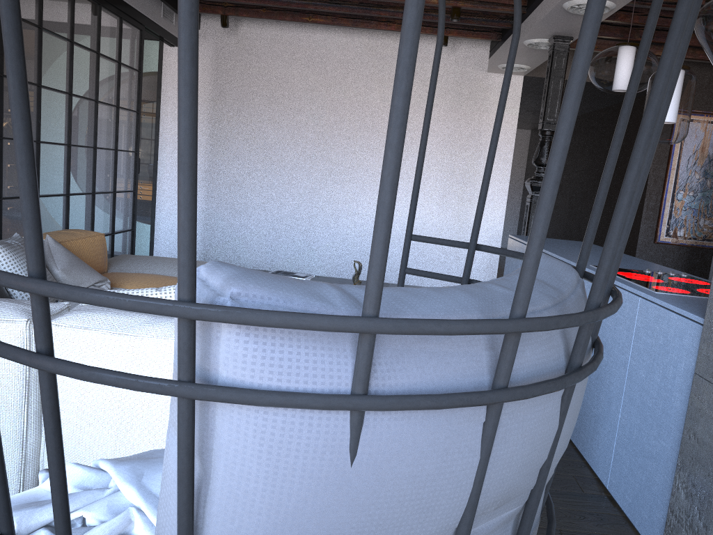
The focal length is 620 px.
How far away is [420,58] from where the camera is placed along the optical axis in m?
6.70

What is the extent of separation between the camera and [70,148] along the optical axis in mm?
4665

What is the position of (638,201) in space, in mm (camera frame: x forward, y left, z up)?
(634, -289, 72)

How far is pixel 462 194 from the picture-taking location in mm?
6904

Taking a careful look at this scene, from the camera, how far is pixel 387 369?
44 cm

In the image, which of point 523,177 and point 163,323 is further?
point 523,177

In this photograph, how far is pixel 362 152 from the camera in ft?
22.5

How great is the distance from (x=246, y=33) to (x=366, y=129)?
5.48 feet

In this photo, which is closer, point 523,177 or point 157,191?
point 157,191

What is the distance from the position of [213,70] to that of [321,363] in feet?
22.8

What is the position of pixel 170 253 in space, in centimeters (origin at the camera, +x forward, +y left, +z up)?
(712, 215, 21)

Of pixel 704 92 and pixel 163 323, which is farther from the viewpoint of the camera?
pixel 704 92

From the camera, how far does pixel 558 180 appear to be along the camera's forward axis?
0.43 meters

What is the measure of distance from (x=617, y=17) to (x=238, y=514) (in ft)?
18.0

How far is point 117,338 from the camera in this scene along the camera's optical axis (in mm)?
1890

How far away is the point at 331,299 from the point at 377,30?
6692 mm

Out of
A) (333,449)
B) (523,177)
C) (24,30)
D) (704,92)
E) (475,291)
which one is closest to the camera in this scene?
(333,449)

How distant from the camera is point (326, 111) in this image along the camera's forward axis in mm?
6823

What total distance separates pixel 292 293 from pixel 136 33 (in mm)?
6022

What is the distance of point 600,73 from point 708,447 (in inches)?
84.4

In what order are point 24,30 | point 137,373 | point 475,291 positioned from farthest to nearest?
1. point 24,30
2. point 137,373
3. point 475,291

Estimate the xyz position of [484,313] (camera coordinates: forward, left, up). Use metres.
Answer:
(0.53, -0.11, -0.04)

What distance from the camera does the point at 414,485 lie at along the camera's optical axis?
0.47 m
